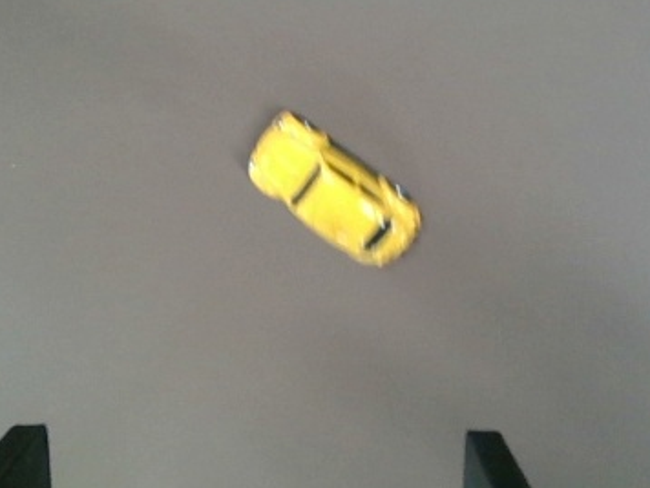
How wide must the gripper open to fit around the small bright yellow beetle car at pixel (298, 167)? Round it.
Around 5 cm across.

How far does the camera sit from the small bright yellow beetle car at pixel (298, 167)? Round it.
It's 40 cm away.

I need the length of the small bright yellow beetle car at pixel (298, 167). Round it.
Approximately 10 cm.

